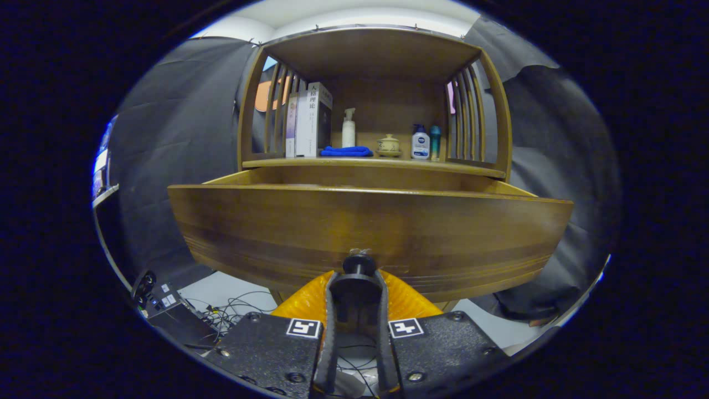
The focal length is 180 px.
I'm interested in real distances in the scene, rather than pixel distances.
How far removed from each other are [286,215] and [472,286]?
0.699ft

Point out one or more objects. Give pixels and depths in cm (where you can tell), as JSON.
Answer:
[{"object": "blue cloth", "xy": [346, 151], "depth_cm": 48.5}, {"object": "drawer knob", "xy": [358, 263]}, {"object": "countertop", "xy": [382, 163], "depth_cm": 28.5}]

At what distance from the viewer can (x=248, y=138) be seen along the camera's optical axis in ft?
1.035

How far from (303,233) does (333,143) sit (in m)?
0.569

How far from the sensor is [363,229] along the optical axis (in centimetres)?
13.2

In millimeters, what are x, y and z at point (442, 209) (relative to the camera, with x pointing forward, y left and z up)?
(122, -62, -6)

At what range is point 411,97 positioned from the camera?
53.3cm

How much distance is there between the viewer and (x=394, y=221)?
0.128 metres

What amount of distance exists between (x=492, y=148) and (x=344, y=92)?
2.635 ft

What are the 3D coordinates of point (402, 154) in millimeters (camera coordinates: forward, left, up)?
(612, -157, 197)

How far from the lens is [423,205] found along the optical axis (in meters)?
0.122

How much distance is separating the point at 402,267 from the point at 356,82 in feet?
2.343

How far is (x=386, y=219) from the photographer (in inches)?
5.03

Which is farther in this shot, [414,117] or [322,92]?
[414,117]

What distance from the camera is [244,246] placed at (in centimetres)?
15.1

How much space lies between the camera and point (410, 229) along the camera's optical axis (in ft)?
0.425

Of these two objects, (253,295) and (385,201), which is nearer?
(385,201)
